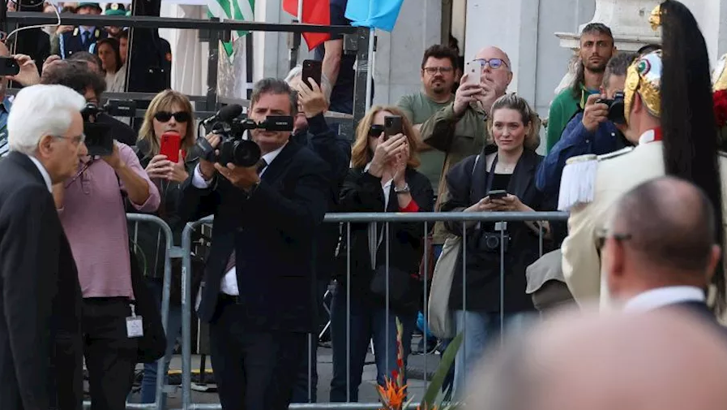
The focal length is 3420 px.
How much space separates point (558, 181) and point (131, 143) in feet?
6.54

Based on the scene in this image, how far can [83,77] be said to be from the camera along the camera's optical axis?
14.6 metres

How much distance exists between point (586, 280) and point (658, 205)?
3448mm

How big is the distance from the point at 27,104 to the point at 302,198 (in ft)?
7.76

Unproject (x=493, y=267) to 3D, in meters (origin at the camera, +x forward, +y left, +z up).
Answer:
(16.03, -0.61, -0.29)

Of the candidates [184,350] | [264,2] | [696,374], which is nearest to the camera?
[696,374]

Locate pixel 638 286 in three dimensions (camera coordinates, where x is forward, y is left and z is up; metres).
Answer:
(5.87, -0.47, -0.14)

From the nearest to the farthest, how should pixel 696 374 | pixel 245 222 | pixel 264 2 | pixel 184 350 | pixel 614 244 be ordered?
pixel 696 374, pixel 614 244, pixel 245 222, pixel 184 350, pixel 264 2

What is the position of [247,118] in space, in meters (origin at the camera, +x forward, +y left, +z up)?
(13.20, 0.45, 0.33)

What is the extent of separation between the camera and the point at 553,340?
2.89 meters

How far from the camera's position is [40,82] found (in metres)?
15.7

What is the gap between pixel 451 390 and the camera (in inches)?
622

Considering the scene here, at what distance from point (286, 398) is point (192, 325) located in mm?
4446

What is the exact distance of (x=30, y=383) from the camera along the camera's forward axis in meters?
10.6

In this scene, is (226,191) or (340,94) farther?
(340,94)

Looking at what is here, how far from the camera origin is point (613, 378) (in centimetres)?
280

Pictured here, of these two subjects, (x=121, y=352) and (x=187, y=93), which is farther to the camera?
(x=187, y=93)

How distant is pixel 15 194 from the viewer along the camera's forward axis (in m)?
10.6

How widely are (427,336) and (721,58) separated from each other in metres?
9.93

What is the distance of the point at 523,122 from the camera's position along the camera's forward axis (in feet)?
53.3

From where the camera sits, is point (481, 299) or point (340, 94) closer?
point (481, 299)

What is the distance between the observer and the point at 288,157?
1345 centimetres

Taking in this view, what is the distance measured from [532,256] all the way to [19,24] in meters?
5.03
